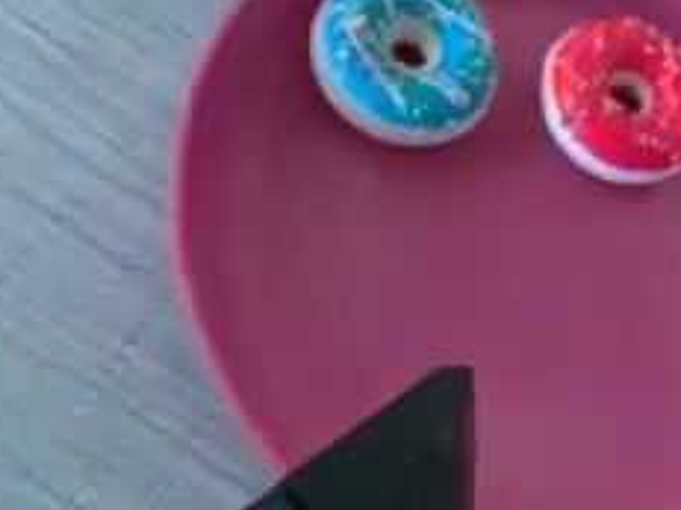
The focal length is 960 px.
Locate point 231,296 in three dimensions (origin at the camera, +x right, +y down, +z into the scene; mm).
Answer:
(-23, 9, 224)

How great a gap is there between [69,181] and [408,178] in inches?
3.18

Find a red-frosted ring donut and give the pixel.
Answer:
(623, 98)

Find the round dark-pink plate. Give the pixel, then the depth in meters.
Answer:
(508,443), 0.237 meters

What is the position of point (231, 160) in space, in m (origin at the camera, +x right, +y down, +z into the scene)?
(-0.024, -0.022, 0.236)

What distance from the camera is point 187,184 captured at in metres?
0.224

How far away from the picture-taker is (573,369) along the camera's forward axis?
0.248m

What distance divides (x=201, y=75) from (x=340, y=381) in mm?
77

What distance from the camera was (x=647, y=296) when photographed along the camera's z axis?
259mm

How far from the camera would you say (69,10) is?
263 millimetres

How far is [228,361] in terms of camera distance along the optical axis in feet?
0.698

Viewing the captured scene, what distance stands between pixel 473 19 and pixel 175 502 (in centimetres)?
13.9

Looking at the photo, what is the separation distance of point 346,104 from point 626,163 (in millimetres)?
76

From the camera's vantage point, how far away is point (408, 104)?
0.793ft

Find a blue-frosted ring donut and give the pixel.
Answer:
[399,45]

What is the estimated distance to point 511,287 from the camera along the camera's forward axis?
253 mm

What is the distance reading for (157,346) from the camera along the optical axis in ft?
0.780
